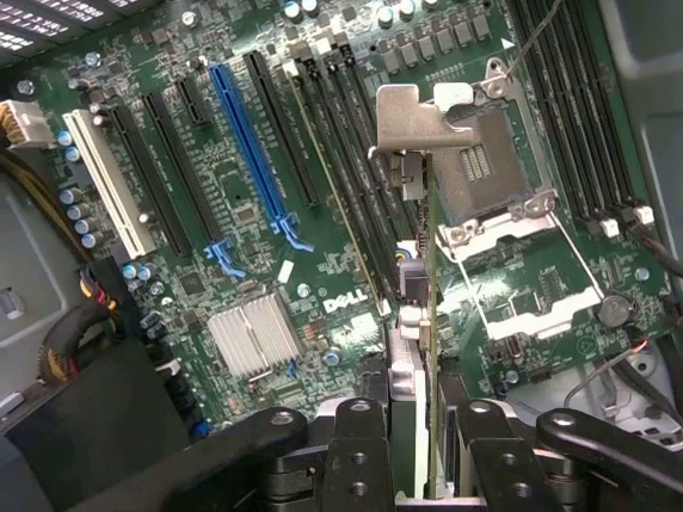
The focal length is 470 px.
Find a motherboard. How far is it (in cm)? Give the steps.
Position in the image: (213, 118)
Endpoints: (84, 245), (623, 107)
Apparent span = sqrt((623 - 84)^2 + (245 - 107)^2) = 556 px
Actual span: about 31.9 cm
Depth = focal length * actual span / apparent span = 470 * 31.9 / 556 = 27.0 cm
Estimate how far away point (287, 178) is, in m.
0.27
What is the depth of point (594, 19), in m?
0.26
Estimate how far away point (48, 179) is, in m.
0.27
